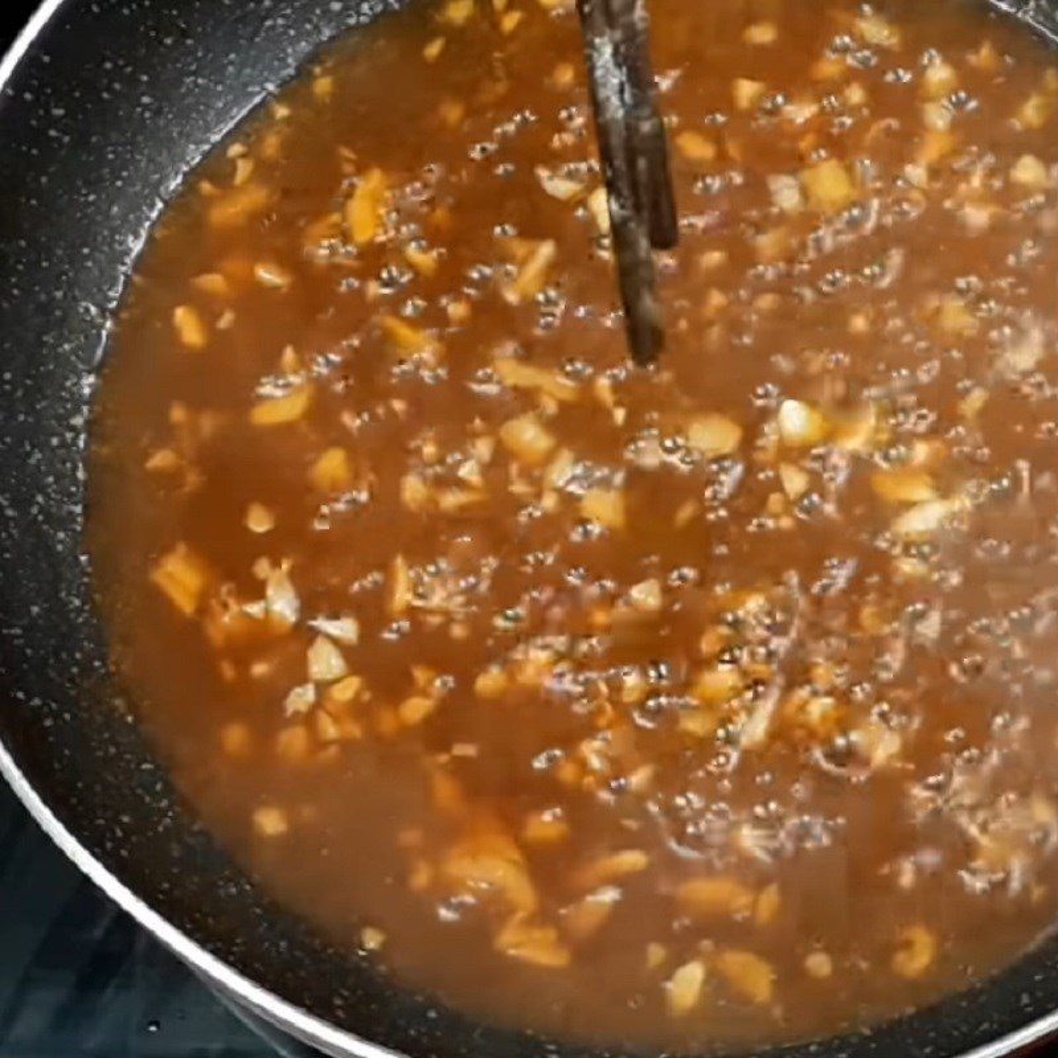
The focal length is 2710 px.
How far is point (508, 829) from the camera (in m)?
0.481
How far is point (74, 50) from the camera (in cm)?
52.9
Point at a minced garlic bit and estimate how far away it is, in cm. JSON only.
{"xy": [365, 208], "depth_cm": 53.1}
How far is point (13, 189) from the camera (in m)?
0.526
